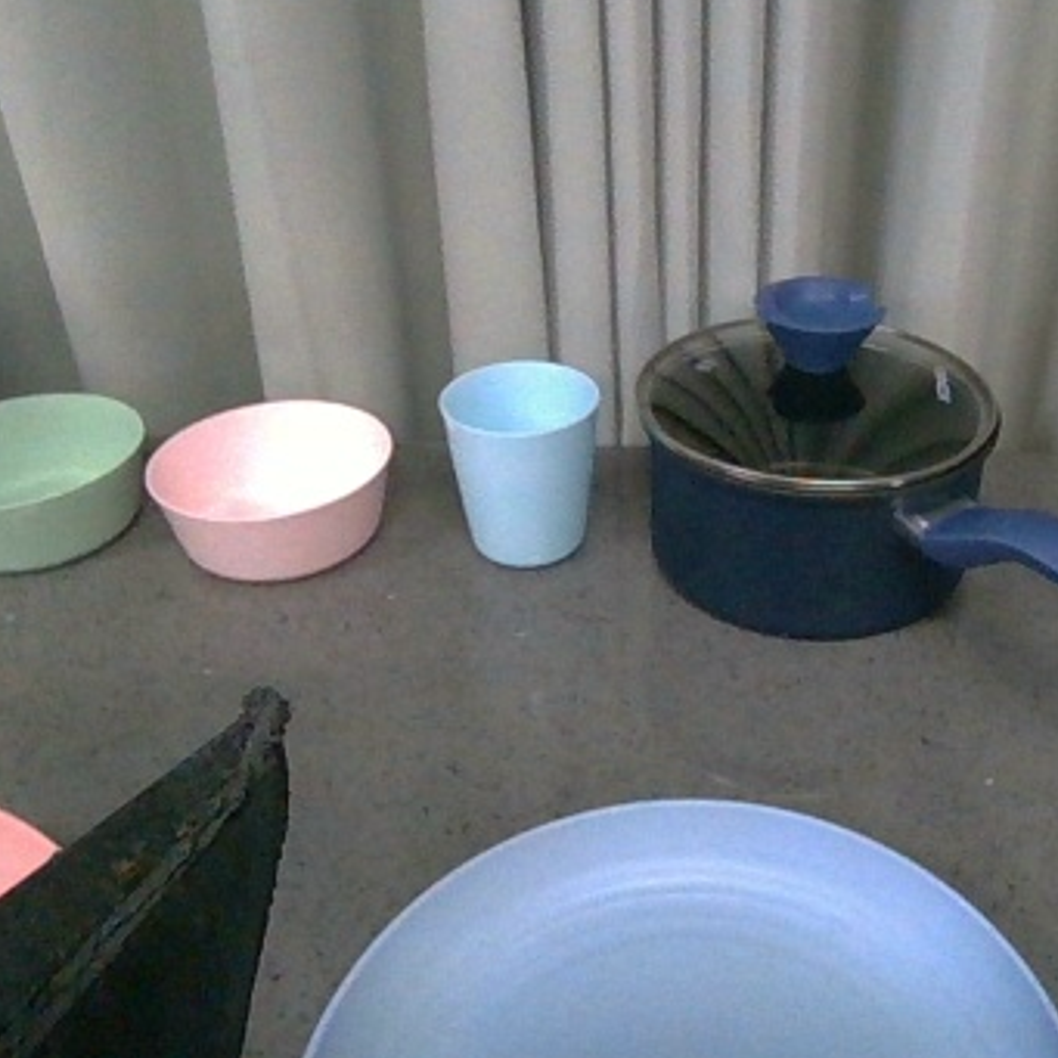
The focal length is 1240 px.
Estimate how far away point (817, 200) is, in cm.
64.2
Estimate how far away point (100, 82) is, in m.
0.625
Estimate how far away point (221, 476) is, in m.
0.644
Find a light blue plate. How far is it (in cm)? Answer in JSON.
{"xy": [690, 1019], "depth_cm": 38.5}
